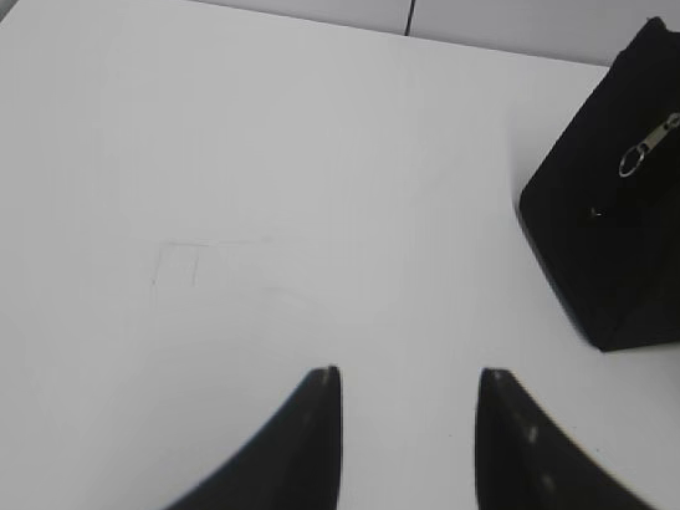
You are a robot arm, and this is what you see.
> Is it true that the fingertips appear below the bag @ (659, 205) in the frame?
yes
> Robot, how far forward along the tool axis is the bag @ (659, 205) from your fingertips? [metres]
roughly 0.254 meters
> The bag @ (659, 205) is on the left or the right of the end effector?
right
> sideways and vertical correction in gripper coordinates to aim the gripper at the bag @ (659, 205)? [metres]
right: 0.151 meters / down: 0.031 meters
